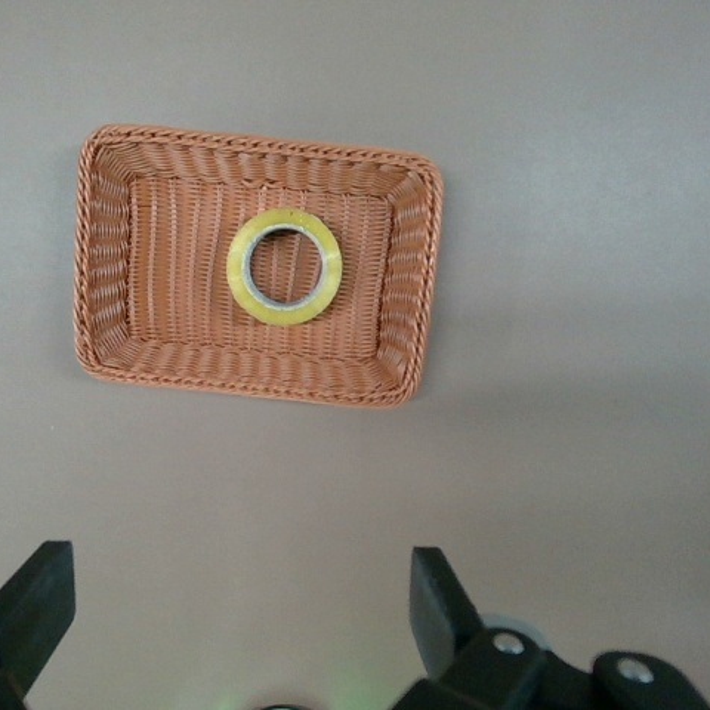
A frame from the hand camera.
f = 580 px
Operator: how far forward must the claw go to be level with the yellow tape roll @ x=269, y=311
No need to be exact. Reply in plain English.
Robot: 16 inches ahead.
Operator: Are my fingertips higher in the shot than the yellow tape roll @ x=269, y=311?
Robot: No.
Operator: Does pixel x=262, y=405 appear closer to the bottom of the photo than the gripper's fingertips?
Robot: No.
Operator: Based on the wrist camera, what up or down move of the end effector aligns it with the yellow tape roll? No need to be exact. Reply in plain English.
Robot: Go 3 inches up.
